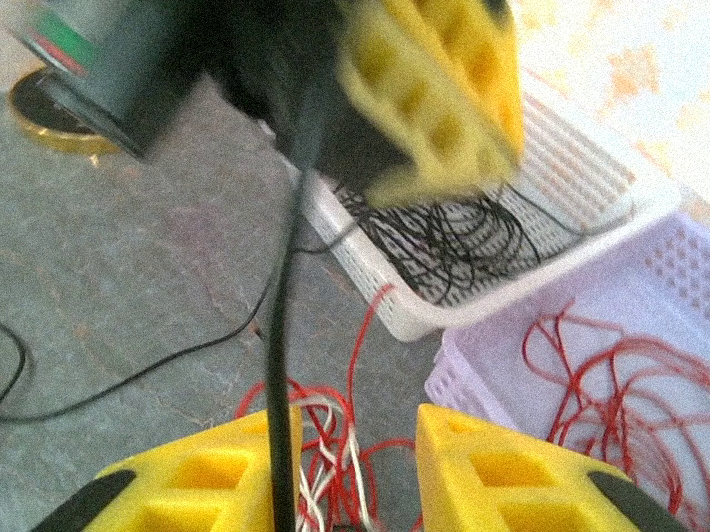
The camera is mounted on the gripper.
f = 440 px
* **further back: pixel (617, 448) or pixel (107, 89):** pixel (617, 448)
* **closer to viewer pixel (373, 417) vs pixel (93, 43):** pixel (93, 43)
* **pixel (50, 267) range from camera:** 352 mm
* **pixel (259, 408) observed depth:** 315 mm
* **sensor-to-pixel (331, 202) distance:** 311 mm
